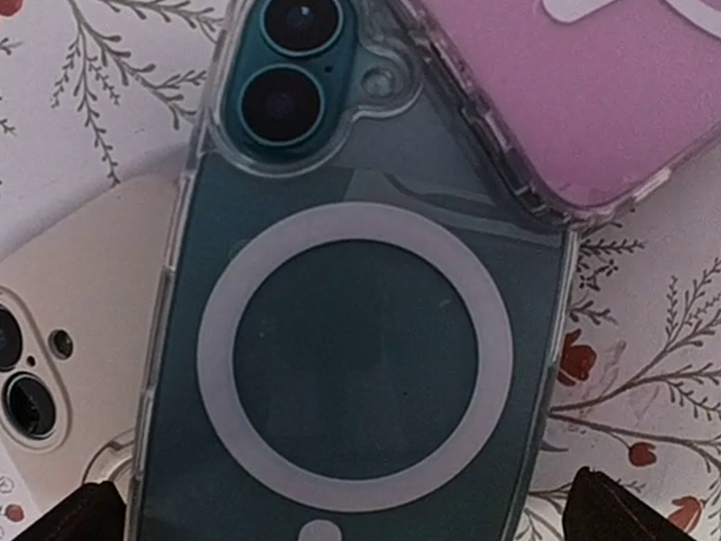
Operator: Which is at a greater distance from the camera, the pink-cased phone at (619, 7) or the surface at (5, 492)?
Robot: the surface at (5, 492)
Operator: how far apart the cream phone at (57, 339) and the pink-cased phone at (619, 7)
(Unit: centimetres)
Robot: around 13.4cm
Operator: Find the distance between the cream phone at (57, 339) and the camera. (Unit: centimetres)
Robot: around 10.5cm
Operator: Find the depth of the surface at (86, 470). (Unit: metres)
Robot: around 0.106m
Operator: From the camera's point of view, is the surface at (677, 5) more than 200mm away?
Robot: no
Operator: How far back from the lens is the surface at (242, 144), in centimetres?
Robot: around 9.3cm
